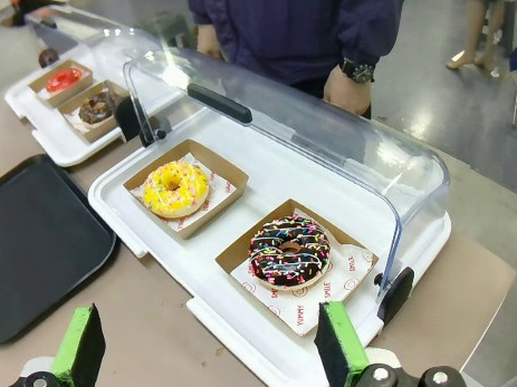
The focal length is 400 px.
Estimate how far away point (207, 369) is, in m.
0.41
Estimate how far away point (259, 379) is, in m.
0.39
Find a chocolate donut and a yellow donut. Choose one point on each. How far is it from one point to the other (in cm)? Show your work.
Chocolate donut: pixel (290, 250), depth ≈ 44.4 cm
Yellow donut: pixel (175, 189), depth ≈ 56.6 cm
Difference in the image plane ≈ 16.1 cm
Depth difference = 56.6 − 44.4 = 12.2 cm
Straight-line distance = √(difference in the image plane² + depth difference²) = √(16.1² + 12.2²) = 20.2 cm
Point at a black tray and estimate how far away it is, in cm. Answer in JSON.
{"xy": [27, 241], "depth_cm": 57.9}
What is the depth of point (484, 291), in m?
0.41
